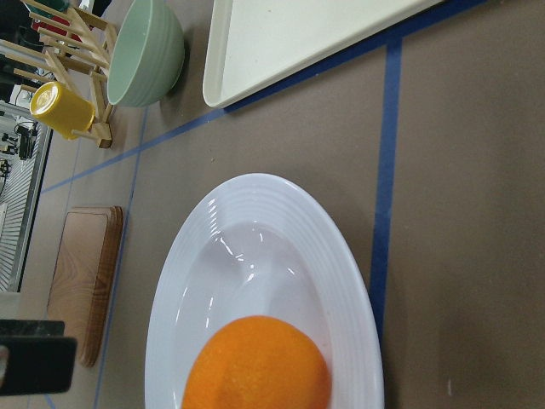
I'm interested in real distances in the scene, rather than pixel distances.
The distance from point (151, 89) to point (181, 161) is 9.1 centimeters.
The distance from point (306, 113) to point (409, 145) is 8.8 centimeters.
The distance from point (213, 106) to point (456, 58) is 21.5 centimeters.
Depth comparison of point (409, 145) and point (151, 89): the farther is point (151, 89).
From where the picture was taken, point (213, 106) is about 34.9 centimeters away.
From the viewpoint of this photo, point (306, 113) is 26.8 centimeters away.
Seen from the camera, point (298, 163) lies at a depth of 26.5 centimeters.
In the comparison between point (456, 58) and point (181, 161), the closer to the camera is point (456, 58).
